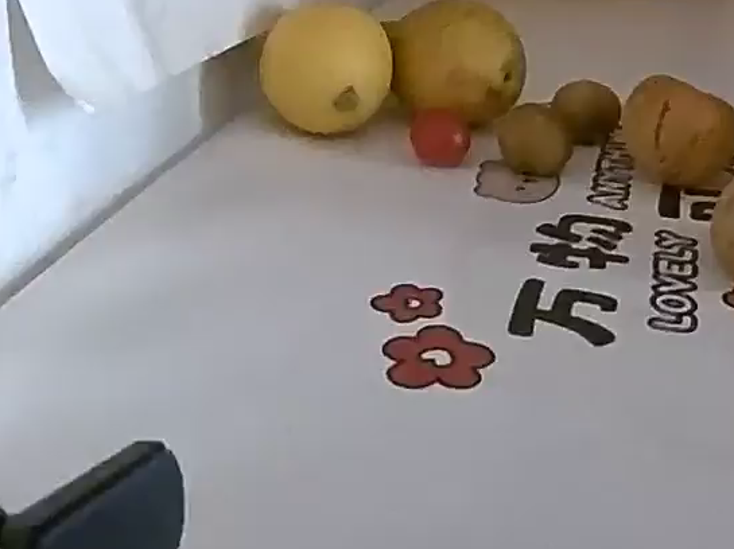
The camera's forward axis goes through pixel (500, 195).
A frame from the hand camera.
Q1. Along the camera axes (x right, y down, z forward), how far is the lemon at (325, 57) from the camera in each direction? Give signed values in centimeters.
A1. [-7.2, -6.1, 39.5]

